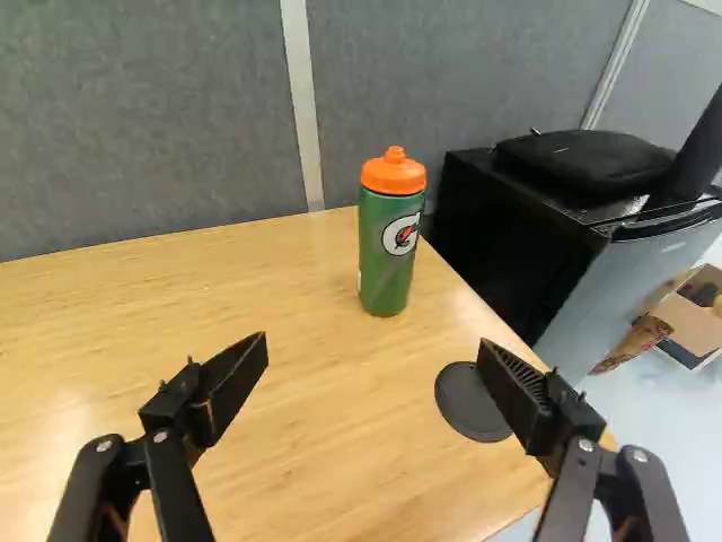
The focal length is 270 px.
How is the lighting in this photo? The scene is brightly lit, with soft glare on parts of the wooden surface.
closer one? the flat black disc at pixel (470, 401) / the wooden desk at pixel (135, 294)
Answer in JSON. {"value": "flat black disc"}
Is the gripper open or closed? The gripper is open, with its two fingers spread wide apart.
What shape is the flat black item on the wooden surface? It is round, like a disc.
